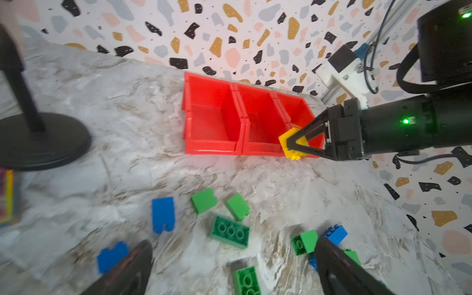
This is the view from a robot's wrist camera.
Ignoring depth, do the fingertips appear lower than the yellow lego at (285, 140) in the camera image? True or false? True.
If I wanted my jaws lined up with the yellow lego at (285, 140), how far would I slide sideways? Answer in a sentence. Measured sideways from the fingers, the position of the yellow lego at (285, 140) is 3.7 in to the right.
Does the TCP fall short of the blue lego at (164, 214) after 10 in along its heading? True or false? False.
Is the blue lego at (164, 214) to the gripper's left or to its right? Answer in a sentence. Relative to my fingers, the blue lego at (164, 214) is on my left.
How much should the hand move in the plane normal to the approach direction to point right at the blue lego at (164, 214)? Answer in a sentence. Aligning the claw with the blue lego at (164, 214) in the gripper's frame takes 3.9 in to the left and 3.7 in down.
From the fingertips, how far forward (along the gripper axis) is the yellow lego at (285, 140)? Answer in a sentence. The along-axis distance from the fingertips to the yellow lego at (285, 140) works out to 8.0 in.
